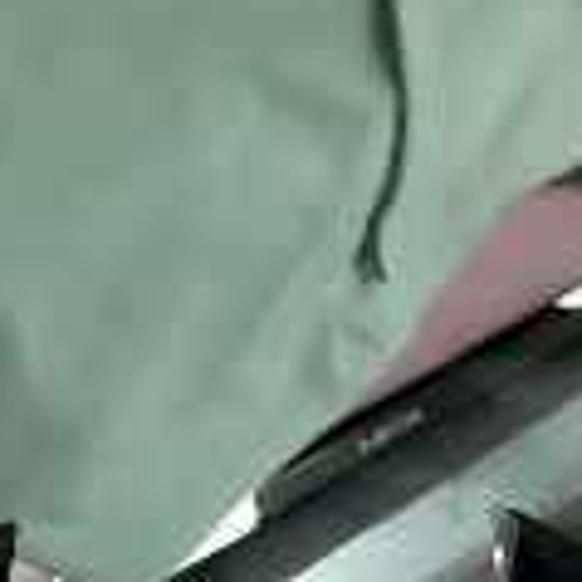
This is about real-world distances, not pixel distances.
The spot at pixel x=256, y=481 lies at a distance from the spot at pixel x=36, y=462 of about 8.1cm.
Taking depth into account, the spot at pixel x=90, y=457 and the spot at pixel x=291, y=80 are 11.2cm apart.
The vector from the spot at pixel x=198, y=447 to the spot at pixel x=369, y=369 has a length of 6.5cm.
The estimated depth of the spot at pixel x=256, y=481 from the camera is 35.6cm.
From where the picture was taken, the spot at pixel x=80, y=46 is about 27.2cm away.
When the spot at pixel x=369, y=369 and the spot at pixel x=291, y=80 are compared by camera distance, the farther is the spot at pixel x=369, y=369.
